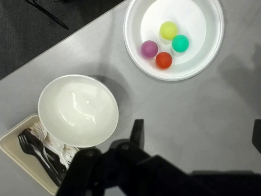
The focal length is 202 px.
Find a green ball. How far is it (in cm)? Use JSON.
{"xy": [180, 43], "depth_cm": 44.8}
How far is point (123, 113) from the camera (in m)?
0.54
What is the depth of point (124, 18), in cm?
44.3
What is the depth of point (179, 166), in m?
0.60
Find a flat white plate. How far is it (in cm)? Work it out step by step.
Position in the image: (193, 19)
Opposite edges: (124, 40), (222, 40)
Size in the image = 222 - 124 = 98 px
Real size ~ 22.2 cm
Depth = focal length * real size / size in the image = 202 * 22.2 / 98 = 45.8 cm
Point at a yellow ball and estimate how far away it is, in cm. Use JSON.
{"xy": [168, 30], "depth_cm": 44.0}
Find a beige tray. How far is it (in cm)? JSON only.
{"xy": [25, 163], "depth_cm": 52.6}
